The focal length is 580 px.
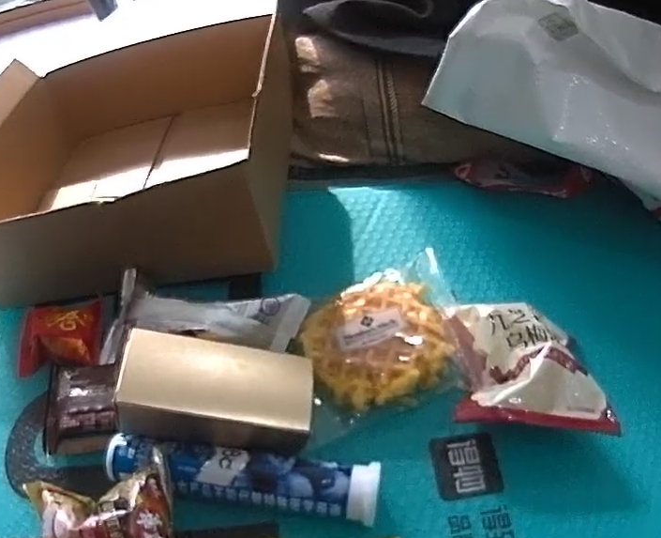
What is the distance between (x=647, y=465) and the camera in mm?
294

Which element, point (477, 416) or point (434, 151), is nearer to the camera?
point (477, 416)

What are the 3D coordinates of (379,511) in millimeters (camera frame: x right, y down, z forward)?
(26, 125, 282)

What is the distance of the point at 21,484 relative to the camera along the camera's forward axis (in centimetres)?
28.8

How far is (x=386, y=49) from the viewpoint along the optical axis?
44.8cm

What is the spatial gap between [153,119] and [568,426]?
45.4 centimetres

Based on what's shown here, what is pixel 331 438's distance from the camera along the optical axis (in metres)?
0.308

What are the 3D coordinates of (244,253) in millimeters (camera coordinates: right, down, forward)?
(-54, -10, 361)

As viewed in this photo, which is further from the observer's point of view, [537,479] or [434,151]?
[434,151]

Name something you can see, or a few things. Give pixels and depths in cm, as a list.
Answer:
- blue tube (265, 478): 26.7 cm
- tan carton (215, 389): 27.5 cm
- teal mat (660, 480): 28.6 cm

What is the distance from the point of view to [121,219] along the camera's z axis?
1.068ft

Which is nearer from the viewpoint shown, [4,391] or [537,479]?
[537,479]

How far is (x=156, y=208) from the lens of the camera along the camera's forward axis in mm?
323

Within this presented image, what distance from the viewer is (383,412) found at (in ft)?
1.057

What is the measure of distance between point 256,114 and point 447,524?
25.4 cm

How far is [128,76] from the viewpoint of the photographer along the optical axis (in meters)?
0.503

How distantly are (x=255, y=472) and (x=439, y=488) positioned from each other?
100mm

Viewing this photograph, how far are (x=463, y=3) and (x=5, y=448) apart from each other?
472 mm
